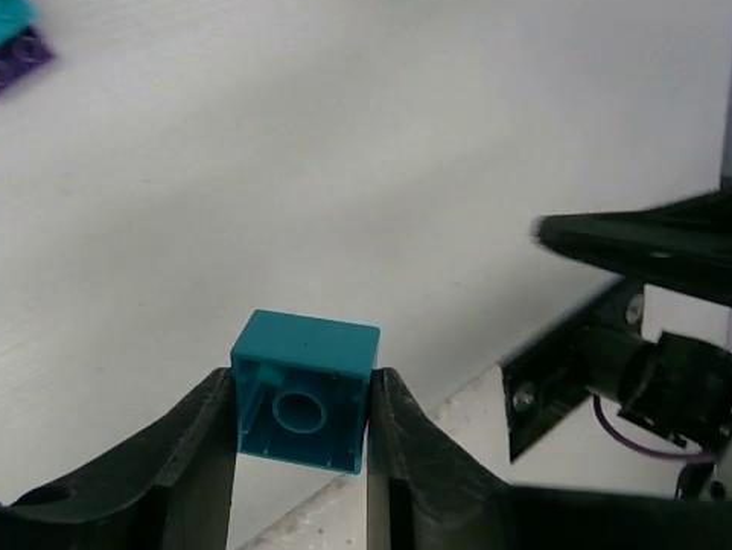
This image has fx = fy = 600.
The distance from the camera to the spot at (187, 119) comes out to 0.285 metres.
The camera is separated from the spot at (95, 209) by 0.269 metres.
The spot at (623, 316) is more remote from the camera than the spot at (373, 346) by 0.458 metres.
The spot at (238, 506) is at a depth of 0.373 metres.
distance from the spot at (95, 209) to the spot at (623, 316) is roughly 0.499 metres
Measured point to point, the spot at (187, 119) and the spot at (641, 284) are 0.486 metres apart.
